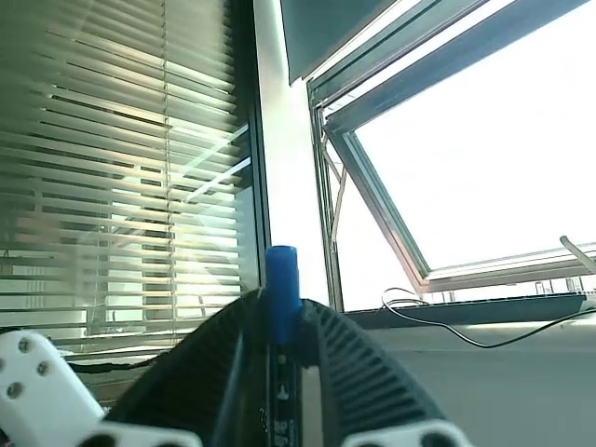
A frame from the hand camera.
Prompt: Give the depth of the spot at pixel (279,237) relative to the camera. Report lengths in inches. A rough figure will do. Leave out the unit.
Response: 32

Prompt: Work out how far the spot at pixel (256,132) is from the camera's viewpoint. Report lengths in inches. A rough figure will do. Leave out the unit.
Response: 33

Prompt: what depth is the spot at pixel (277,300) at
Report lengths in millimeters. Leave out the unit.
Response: 119

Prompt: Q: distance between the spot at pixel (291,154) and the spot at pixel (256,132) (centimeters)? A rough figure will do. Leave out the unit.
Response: 9

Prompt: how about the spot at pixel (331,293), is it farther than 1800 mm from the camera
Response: No.

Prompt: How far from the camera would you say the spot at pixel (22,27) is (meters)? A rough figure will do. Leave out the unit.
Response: 0.63

